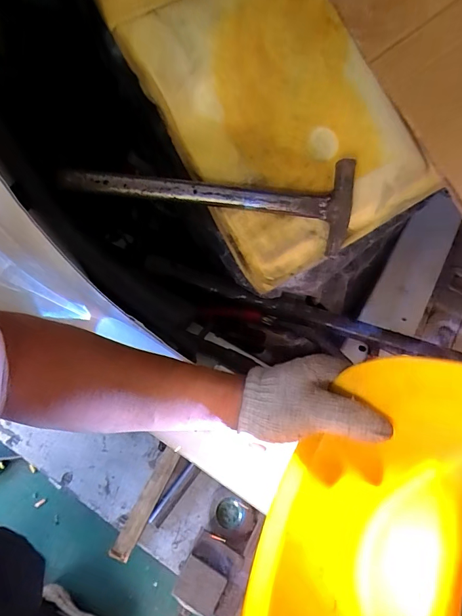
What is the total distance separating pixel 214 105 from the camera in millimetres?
399

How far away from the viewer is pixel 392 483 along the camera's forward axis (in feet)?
1.04

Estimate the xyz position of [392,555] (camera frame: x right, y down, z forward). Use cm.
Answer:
(12.6, 19.2, 29.3)

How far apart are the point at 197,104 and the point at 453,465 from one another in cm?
41.6

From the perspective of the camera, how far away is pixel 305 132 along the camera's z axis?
40.6 centimetres

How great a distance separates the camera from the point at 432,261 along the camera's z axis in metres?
0.55

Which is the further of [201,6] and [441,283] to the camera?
[441,283]

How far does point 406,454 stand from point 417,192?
29.9 cm

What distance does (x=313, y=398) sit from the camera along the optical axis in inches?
11.90

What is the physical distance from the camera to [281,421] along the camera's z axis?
12.04 inches

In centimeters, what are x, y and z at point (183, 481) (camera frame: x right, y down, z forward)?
(-9.9, 35.9, 78.5)

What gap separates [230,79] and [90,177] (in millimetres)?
177

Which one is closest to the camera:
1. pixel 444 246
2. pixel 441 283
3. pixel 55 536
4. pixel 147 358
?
pixel 147 358

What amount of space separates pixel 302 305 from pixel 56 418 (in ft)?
0.98

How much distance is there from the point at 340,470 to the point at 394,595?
90mm

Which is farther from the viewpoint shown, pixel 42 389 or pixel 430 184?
pixel 430 184

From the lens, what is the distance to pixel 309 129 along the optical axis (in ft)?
1.33

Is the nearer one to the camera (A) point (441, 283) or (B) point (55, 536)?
(A) point (441, 283)

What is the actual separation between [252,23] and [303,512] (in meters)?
0.53

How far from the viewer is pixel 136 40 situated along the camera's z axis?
394 mm

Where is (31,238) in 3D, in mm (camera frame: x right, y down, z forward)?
(-195, -69, 371)

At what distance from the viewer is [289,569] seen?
28.5 centimetres

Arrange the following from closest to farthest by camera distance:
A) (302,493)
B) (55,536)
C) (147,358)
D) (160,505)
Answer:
(302,493)
(147,358)
(160,505)
(55,536)
